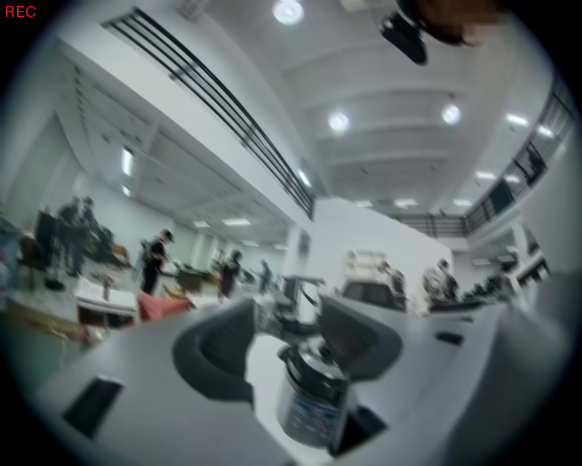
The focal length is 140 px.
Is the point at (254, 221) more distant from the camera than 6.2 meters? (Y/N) N
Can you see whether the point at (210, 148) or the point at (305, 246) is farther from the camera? Of the point at (210, 148) and the point at (305, 246), the one with the larger depth is the point at (305, 246).
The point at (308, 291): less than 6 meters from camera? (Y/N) Y
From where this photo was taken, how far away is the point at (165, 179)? From the viewpoint of this photo, the point at (165, 179) is 2.53 meters away.
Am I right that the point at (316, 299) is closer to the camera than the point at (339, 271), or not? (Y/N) Y
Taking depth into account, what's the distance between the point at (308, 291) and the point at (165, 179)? The distance separating the point at (308, 291) and the point at (165, 179) is roughly 4.09 meters.
